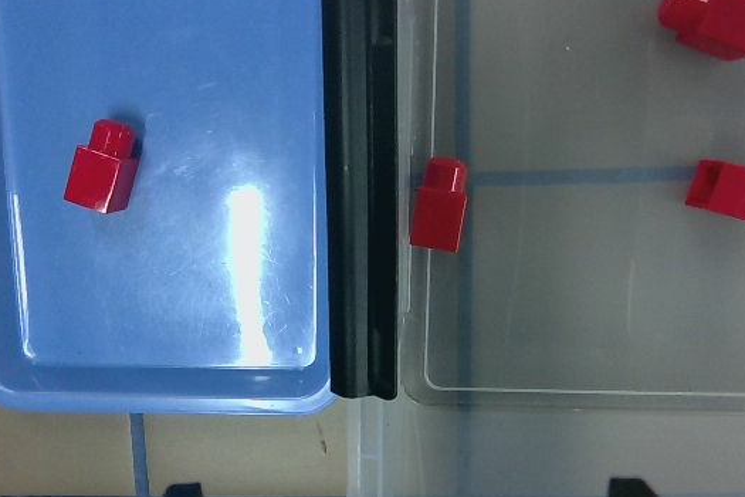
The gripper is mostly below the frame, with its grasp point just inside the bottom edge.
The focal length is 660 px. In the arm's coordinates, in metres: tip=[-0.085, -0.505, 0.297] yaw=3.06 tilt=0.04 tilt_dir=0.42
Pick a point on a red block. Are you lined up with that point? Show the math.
Red block: pixel (723, 20)
Going straight down, the gripper lands at: (391, 358)
Error right in the picture: about 0.199 m
Error up in the picture: about 0.161 m
Picture right, in the arm's axes = (cos(yaw), sin(yaw)) = (cos(3.06), sin(3.06)) = (-0.997, 0.082)
Picture up, in the arm's axes = (-sin(yaw), cos(yaw)) = (-0.082, -0.997)
Move = error right * picture right + error up * picture up = 0.199 * (-0.997, 0.082) + 0.161 * (-0.082, -0.997) = (-0.212, -0.144) m
Goal = tip + move = (-0.085, -0.505) + (-0.212, -0.144) = (-0.297, -0.649) m
Distance to move = sqrt((-0.212)^2 + (-0.144)^2) = 0.256 m
Lined up (within 0.02 m)? 0.256 >= 0.02, so no
